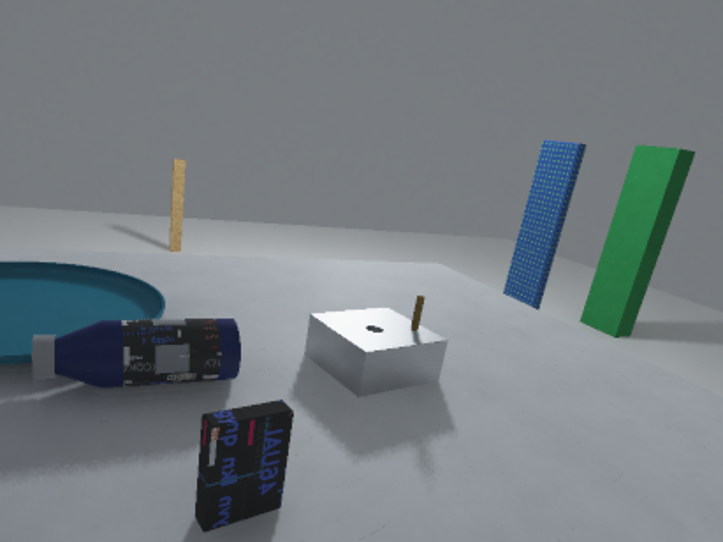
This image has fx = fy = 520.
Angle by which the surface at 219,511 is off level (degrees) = 90
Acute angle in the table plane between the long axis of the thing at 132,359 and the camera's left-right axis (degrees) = 28
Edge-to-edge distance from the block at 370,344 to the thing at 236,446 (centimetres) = 14
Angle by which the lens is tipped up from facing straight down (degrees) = 76
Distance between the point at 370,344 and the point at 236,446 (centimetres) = 19
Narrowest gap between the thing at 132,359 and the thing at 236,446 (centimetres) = 12
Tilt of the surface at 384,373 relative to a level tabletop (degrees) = 90
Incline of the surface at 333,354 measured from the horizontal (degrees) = 90
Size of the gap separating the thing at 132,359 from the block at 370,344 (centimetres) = 8
